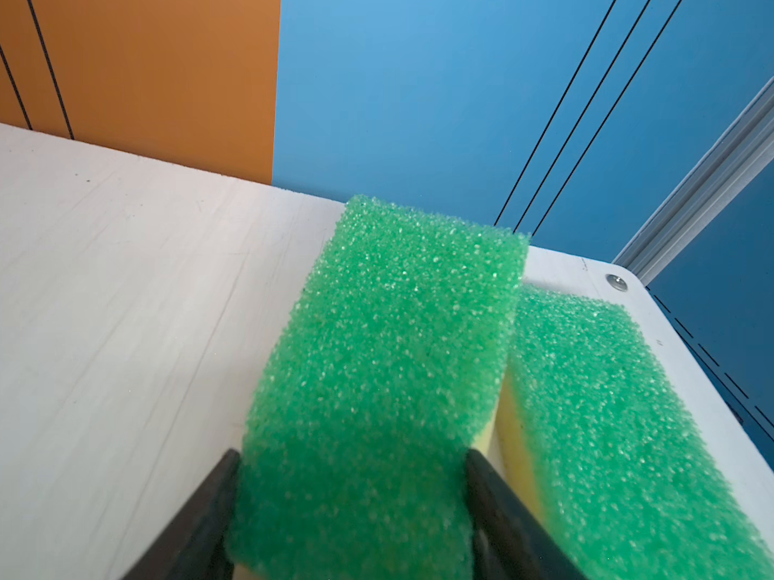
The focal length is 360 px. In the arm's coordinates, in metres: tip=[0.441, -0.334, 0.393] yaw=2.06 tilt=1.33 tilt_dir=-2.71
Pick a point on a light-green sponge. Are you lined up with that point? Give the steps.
Light-green sponge: pixel (378, 388)
Spot straight below the gripper: (349, 474)
Gap right in the image ≈ 0.003 m
Gap up in the image ≈ 0.013 m
Image right, in the arm's axes = (cos(yaw), sin(yaw)) = (cos(2.06), sin(2.06)) = (-0.470, 0.883)
Image up, in the arm's axes = (-sin(yaw), cos(yaw)) = (-0.883, -0.470)
Move = gap right × image right + gap up × image up = 0.003 × (-0.470, 0.883) + 0.013 × (-0.883, -0.470) = (-0.013, -0.003) m
Target = tip + move = (0.441, -0.334) + (-0.013, -0.003) = (0.428, -0.337) m
Length of the move = √((-0.013)² + (-0.003)²) = 0.013 m
Lined up (within 0.02 m)? 0.013 < 0.02, so yes
